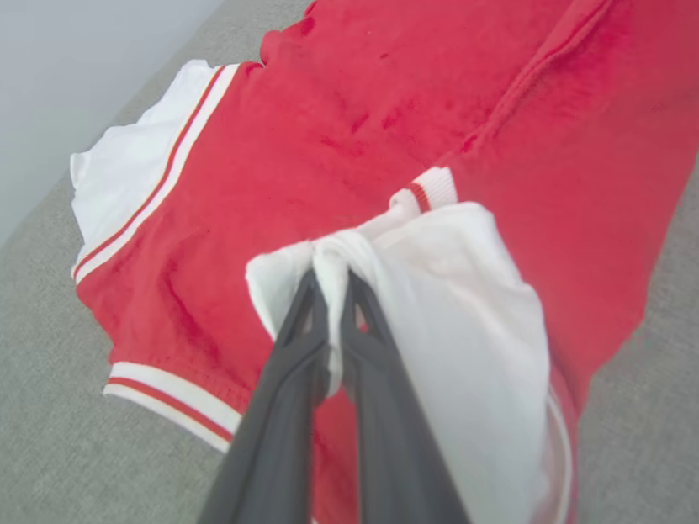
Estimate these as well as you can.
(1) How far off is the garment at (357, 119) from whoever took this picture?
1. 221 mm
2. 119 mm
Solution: 1
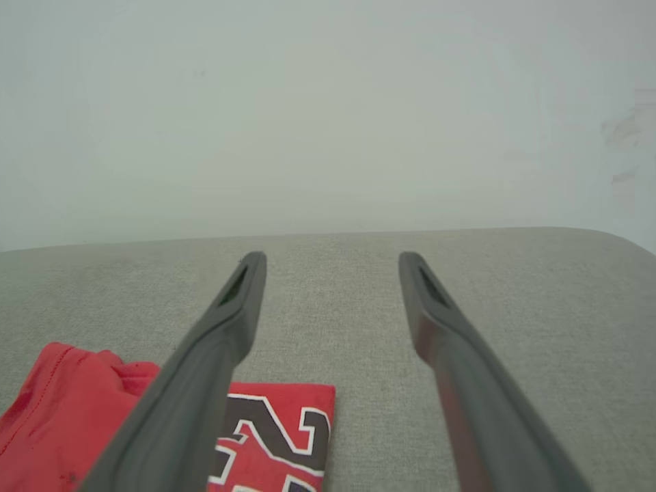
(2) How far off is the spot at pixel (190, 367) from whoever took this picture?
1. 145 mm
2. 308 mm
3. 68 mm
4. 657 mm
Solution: 3
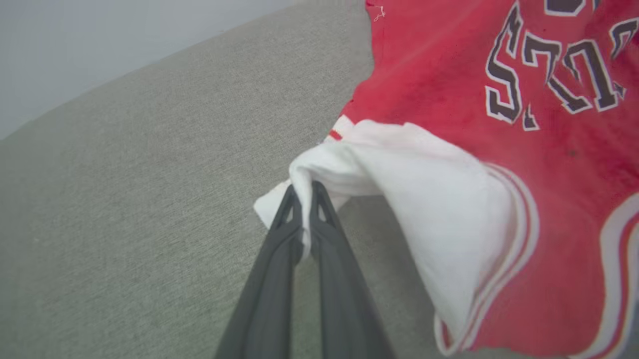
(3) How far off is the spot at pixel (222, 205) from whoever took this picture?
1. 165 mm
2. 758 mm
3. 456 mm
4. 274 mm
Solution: 1
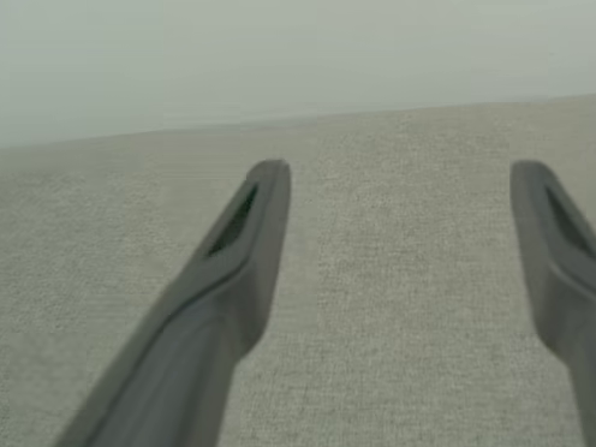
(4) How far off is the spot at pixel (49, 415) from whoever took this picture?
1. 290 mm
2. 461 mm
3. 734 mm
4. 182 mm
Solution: 1
